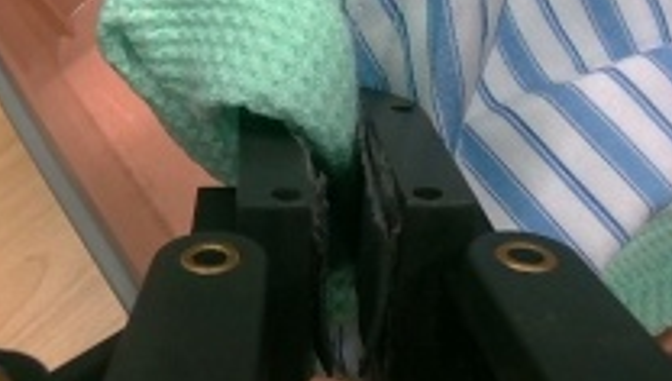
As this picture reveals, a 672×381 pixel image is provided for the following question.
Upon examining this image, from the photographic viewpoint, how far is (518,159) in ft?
0.39

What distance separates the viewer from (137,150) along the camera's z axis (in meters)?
0.25

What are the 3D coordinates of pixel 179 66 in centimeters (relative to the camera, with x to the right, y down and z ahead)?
(-2.2, -1.7, 9.6)

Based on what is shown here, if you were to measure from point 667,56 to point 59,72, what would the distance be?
21.8 cm

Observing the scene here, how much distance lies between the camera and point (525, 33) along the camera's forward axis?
12.7 cm

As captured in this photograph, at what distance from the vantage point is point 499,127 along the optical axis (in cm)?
12.1

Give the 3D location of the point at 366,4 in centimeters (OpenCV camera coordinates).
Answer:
(0.4, -2.6, 9.9)

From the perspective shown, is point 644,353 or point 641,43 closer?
point 644,353

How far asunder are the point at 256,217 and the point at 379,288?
0.02 metres

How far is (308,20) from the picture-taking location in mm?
92

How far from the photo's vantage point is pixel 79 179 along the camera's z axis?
0.16 m

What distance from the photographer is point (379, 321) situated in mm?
86

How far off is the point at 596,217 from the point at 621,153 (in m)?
0.01

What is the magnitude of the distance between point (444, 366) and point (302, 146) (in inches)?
1.28

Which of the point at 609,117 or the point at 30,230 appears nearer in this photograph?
the point at 609,117

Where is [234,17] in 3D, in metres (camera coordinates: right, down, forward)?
(-0.014, -0.023, 0.092)

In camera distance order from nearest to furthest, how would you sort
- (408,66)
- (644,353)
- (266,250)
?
(644,353) → (266,250) → (408,66)

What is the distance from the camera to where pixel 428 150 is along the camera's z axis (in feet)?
0.29

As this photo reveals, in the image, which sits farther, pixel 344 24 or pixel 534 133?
pixel 534 133

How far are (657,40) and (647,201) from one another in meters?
0.04

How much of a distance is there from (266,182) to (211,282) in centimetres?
1.9

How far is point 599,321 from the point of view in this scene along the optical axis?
6.4 cm

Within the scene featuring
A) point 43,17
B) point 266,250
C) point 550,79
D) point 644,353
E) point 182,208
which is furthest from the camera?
point 43,17
